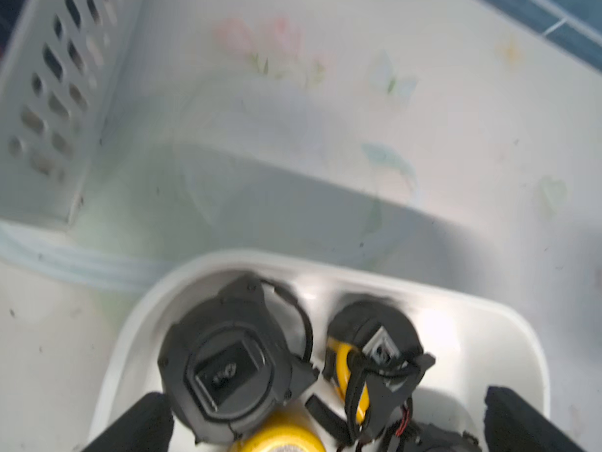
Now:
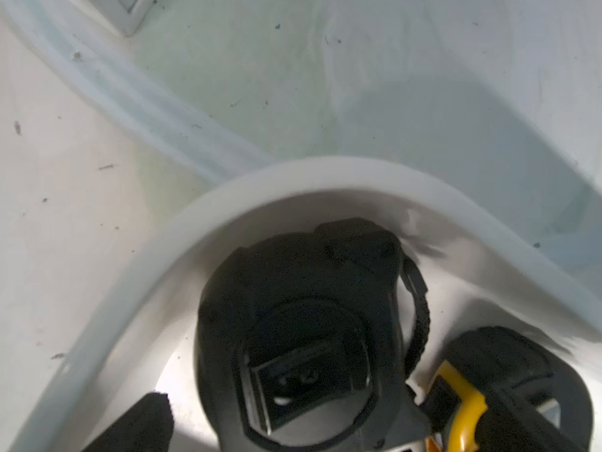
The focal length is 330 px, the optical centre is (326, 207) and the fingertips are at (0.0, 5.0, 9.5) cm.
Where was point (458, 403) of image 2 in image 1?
[336, 355]
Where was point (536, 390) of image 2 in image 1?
[371, 327]
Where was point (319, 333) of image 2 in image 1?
[228, 345]
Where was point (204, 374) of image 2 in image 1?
[170, 395]
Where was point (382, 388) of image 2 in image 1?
[274, 360]
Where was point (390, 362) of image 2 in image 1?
[272, 344]
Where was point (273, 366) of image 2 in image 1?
[207, 372]
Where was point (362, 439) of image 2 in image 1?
[275, 395]
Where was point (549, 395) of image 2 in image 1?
[379, 326]
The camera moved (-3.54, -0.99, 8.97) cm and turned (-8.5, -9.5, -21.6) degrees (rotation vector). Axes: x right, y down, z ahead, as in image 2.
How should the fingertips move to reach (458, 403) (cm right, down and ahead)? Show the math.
In image 1: (336, 355)
Lens distortion: small
Corrected for the turn = (336, 355) rotated by (8.5, 9.5, 21.6) degrees = (344, 305)
Parallax in x = 344 - 458 = -114 px
Pixels from centre = 344 - 326 = 18 px
Depth = (focal length · move right - pixels from centre · move ahead) / parallax = (330 · (-3.54) - 18 · 8.97) / (-114) = (-1168.2 - 161.46) / (-114) = -1329.66 / (-114) = 11.7 cm
Right of the camera ≈ 4.7 cm
Down from the camera ≈ 6.5 cm
Offset = (right, down, depth) - fingertips = (4.7, 6.5, 11.7) - (0.0, 5.0, 9.5) = (4.7, 1.5, 2.2) cm
If I closed now, would that point be between the fingertips? no
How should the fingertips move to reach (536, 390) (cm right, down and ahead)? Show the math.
In image 1: (371, 327)
Lens distortion: small
Corrected for the turn = (371, 327) rotated by (8.5, 9.5, 21.6) degrees = (386, 295)
Parallax in x = 386 - 536 = -150 px
Pixels from centre = 386 - 326 = 60 px
Depth = (focal length · move right - pixels from centre · move ahead) / parallax = (330 · (-3.54) - 60 · 8.97) / (-150) = (-1168.2 - 538.2) / (-150) = -1706.4 / (-150) = 11.4 cm
Right of the camera ≈ 7.3 cm
Down from the camera ≈ 5.9 cm
Offset = (right, down, depth) - fingertips = (7.3, 5.9, 11.4) - (0.0, 5.0, 9.5) = (7.3, 0.9, 1.9) cm
If I closed now, would that point be between the fingertips? no
